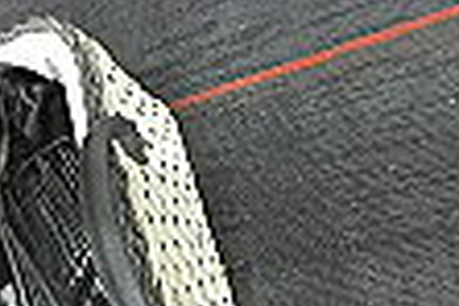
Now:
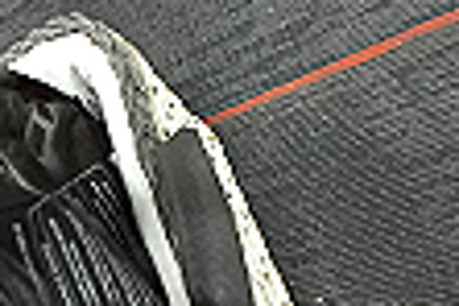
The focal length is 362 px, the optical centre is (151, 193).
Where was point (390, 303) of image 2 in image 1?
[291, 268]
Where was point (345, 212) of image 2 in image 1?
[269, 193]
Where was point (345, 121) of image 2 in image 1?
[279, 118]
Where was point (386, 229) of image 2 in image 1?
[297, 209]
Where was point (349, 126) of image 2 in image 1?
[282, 122]
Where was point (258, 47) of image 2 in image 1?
[218, 45]
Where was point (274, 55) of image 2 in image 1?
[230, 54]
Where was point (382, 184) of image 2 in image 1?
[300, 173]
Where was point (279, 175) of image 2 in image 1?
[221, 158]
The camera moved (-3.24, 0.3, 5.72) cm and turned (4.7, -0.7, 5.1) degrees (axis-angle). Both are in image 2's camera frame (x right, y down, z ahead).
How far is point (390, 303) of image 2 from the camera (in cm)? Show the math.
Match in image 1: (291, 268)
Lens distortion: small
Without the rotation = (291, 268) rotated by (-4.7, 0.7, -5.1) degrees = (306, 287)
Parallax in x = 306 − 390 = -84 px
Pixels from centre = 306 − 151 = 155 px
Depth = (focal length × move right − pixels from centre × move ahead) / parallax = (362 × (-3.24) − 155 × 5.72) / (-84) = (-1172.88 − 886.6) / (-84) = -2059.48 / (-84) = 24.5 cm
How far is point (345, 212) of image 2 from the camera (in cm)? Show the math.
Match in image 1: (269, 193)
Lens distortion: small
Without the rotation = (269, 193) rotated by (-4.7, 0.7, -5.1) degrees = (275, 212)
Parallax in x = 275 − 345 = -70 px
Pixels from centre = 275 − 151 = 124 px
Depth = (focal length × move right − pixels from centre × move ahead) / parallax = (362 × (-3.24) − 124 × 5.72) / (-70) = (-1172.88 − 709.28) / (-70) = -1882.16 / (-70) = 26.9 cm
